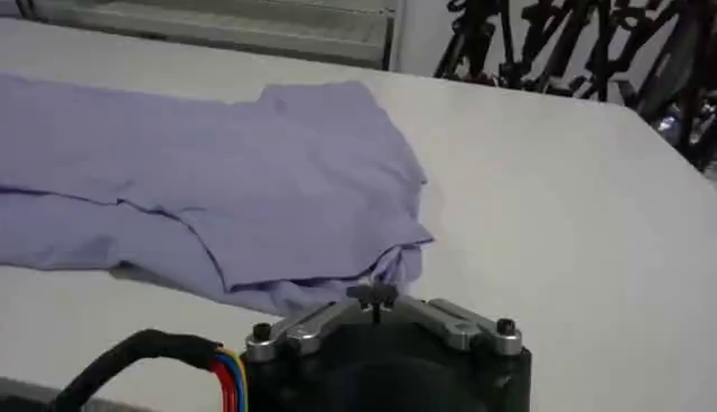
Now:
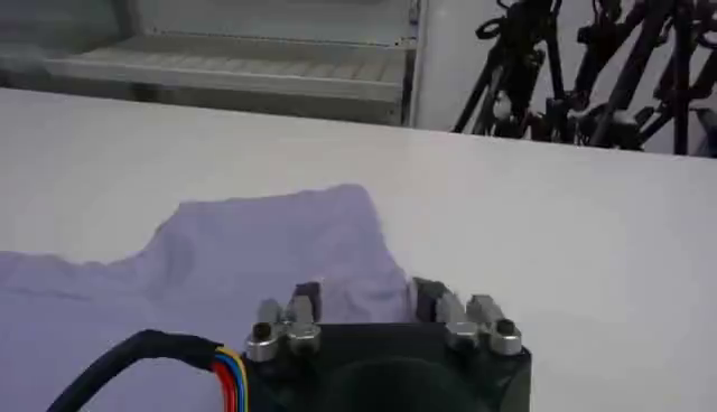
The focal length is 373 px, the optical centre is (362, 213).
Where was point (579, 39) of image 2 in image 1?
[523, 16]
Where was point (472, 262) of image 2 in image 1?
[416, 136]
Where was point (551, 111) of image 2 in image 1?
[503, 74]
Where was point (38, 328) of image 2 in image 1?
[197, 148]
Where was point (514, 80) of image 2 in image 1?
[472, 46]
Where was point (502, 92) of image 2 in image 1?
[465, 56]
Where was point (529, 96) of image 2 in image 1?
[483, 61]
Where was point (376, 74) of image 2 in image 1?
[363, 37]
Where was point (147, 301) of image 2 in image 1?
[247, 141]
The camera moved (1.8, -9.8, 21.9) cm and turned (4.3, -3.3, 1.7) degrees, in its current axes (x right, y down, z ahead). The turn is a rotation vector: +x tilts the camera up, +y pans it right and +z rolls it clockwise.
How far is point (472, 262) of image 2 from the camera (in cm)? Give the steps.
Match in image 1: (416, 136)
Lens distortion: small
Corrected for the turn = (416, 136) rotated by (-4.3, 3.3, -1.7) degrees = (435, 162)
Shift in y = 162 - 262 = -100 px
Pixels from centre = 162 - 213 = -51 px
Depth = (focal length * move down - pixels from centre * move ahead) / shift = (373 * (-9.8) - (-51) * 21.9) / (-100) = (-3655.4 - (-1116.9)) / (-100) = -2538.5 / (-100) = 25.4 cm
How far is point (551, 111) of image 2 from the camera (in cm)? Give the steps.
Match in image 1: (503, 74)
Lens distortion: small
Corrected for the turn = (503, 74) rotated by (-4.3, 3.3, -1.7) degrees = (520, 98)
Shift in x = 520 - 551 = -31 px
Pixels from centre = 520 - 362 = 158 px
Depth = (focal length * move right - pixels from centre * move ahead) / shift = (373 * 1.8 - 158 * 21.9) / (-31) = (671.4 - 3460.2) / (-31) = -2788.8 / (-31) = 90.0 cm
